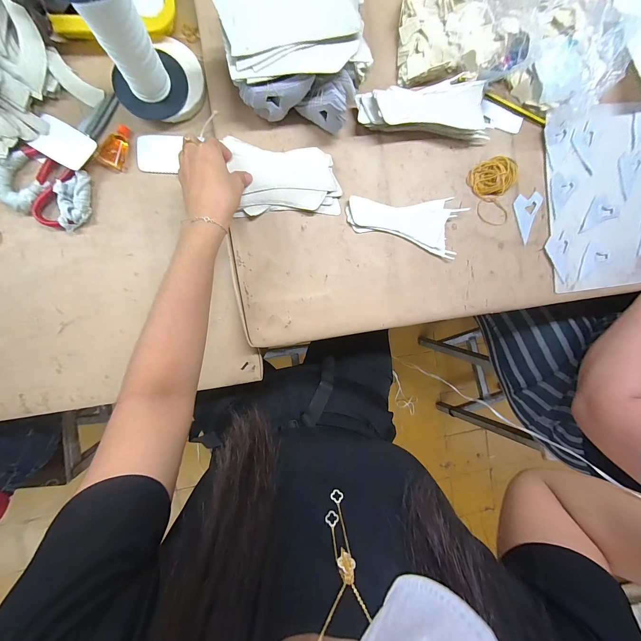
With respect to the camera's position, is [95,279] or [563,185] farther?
[563,185]

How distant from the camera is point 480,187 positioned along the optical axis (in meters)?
0.444

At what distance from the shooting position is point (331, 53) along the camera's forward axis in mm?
347

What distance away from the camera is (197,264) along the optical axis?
302 mm

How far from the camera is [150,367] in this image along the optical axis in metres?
0.292

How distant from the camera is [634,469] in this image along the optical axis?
39.9 centimetres

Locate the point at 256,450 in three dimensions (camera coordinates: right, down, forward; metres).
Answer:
(-0.054, 0.110, 0.236)

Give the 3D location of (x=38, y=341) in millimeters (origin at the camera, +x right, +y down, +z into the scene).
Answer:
(-412, 30, 409)

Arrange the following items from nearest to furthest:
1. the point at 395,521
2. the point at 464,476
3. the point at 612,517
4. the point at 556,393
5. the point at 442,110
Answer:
the point at 395,521 → the point at 612,517 → the point at 442,110 → the point at 556,393 → the point at 464,476

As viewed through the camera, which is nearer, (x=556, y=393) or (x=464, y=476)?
(x=556, y=393)

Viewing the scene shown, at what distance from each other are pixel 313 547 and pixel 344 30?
1.733ft

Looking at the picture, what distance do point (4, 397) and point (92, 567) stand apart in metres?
0.404

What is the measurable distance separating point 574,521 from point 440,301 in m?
0.296

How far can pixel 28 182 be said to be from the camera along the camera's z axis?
1.301 ft

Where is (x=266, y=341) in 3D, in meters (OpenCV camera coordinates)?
(-0.081, 0.031, 0.419)

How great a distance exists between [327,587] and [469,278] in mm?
438

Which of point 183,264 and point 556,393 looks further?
point 556,393

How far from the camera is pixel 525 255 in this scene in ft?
1.531

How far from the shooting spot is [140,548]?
0.189 metres

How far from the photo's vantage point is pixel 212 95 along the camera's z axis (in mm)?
402

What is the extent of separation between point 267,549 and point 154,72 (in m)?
0.529

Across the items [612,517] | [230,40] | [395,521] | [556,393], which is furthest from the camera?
[556,393]

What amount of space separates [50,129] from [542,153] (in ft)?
2.444
